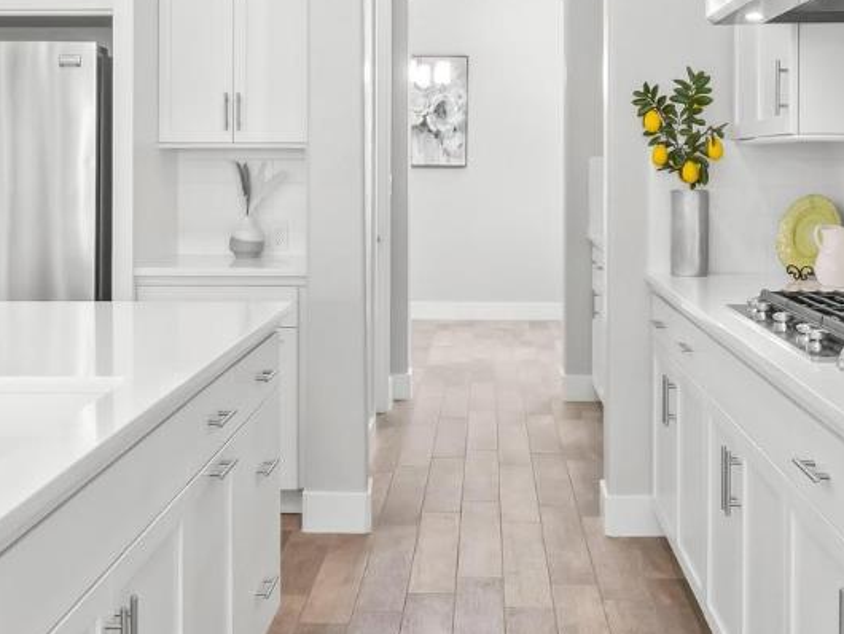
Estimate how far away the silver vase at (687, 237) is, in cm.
423.5
